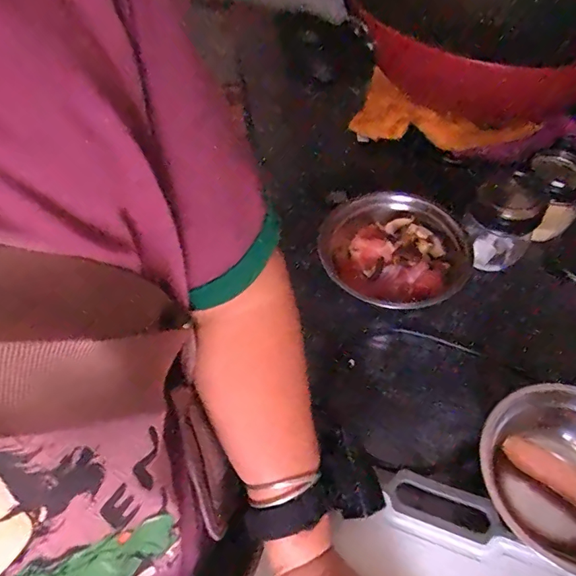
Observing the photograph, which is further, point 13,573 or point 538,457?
point 538,457

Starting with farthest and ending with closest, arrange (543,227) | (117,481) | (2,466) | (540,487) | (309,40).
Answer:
(309,40), (543,227), (540,487), (117,481), (2,466)

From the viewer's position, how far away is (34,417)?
0.141m

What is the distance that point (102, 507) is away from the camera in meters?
0.166

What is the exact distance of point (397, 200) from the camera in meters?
0.535

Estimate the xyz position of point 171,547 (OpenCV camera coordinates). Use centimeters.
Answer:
(-6.3, 14.2, 24.5)

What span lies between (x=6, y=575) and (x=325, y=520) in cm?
21.9

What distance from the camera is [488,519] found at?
0.354m

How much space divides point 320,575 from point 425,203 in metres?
0.391

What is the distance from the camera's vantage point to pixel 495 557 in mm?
337

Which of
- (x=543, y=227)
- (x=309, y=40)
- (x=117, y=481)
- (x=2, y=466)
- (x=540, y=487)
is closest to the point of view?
(x=2, y=466)

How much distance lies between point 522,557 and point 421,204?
36.0 centimetres

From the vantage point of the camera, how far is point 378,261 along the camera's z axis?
0.508m

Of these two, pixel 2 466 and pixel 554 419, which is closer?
pixel 2 466

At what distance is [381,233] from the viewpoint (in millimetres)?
532

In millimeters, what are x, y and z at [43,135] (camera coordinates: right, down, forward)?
(-68, -42, 132)

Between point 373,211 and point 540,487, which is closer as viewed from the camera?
point 540,487

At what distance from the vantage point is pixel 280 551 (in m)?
0.308

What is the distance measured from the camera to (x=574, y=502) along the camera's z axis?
1.173 feet

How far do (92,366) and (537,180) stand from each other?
496 mm

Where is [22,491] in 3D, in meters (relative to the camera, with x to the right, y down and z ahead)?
(-0.081, 0.062, 0.140)

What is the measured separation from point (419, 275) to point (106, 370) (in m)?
0.382
